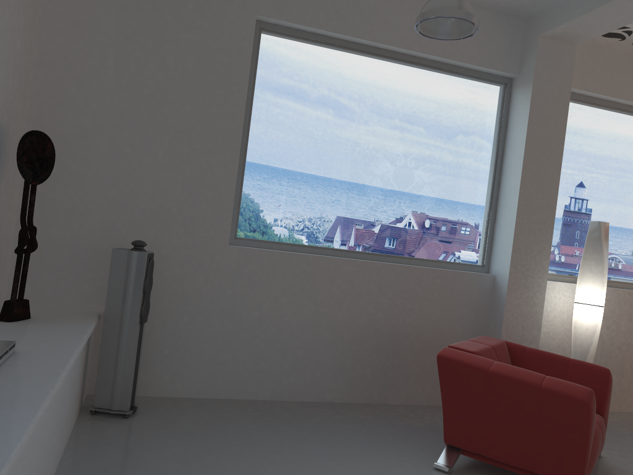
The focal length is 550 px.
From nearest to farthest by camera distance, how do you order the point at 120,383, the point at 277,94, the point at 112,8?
1. the point at 120,383
2. the point at 112,8
3. the point at 277,94

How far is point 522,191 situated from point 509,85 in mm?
1024

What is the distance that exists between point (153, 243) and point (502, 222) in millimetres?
3005

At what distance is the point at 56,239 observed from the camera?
154 inches

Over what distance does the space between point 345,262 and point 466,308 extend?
1.22 metres

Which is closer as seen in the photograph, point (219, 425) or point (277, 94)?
point (219, 425)

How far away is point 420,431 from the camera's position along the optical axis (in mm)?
4105

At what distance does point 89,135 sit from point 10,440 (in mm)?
2773

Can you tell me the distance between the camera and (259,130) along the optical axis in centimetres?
442

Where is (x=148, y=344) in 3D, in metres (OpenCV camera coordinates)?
(-1.26, 0.80, 4.13)

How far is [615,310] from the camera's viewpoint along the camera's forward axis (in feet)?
17.5

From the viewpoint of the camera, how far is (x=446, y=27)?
3.48 meters

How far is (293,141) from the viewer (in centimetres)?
450

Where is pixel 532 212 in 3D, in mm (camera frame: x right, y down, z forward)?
(1885, -218, 4782)

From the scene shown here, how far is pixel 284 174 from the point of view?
177 inches

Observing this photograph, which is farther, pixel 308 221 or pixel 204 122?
pixel 308 221

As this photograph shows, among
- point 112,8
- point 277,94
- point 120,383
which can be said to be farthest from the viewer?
point 277,94

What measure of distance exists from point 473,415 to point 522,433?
302mm

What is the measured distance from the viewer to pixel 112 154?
400 centimetres

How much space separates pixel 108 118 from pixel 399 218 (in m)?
2.48

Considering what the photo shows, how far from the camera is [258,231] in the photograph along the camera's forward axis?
14.6 ft

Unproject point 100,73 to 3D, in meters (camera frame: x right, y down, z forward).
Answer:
(-1.56, -1.18, 3.96)
